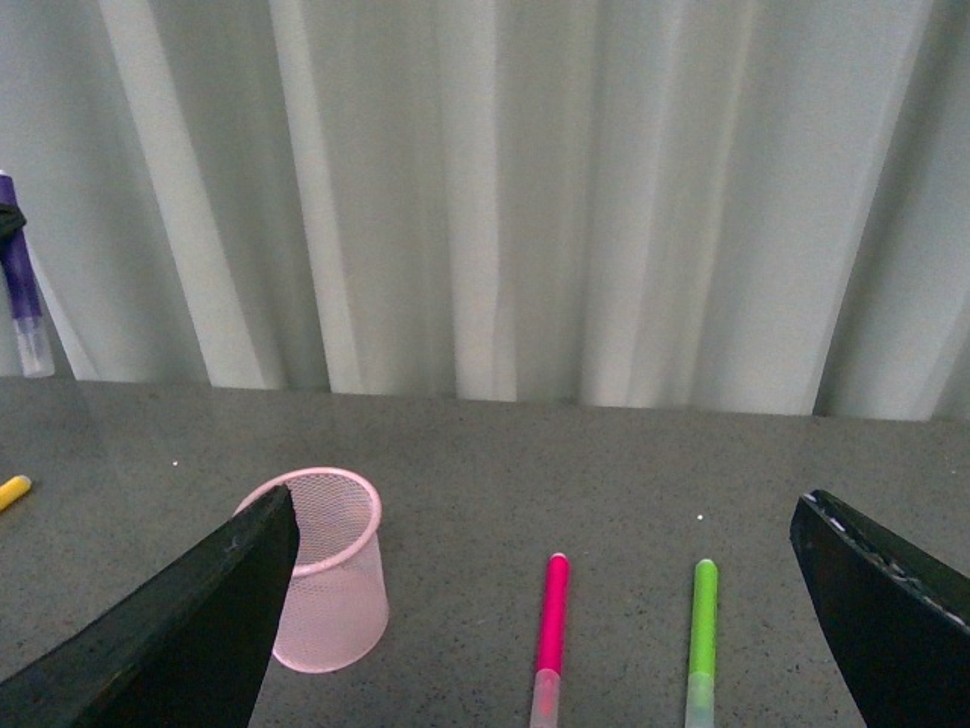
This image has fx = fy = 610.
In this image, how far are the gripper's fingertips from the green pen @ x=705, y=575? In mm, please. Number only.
380

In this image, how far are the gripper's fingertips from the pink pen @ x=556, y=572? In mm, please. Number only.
360

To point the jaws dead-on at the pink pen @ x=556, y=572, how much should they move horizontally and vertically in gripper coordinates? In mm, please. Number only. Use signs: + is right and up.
[43, -274]

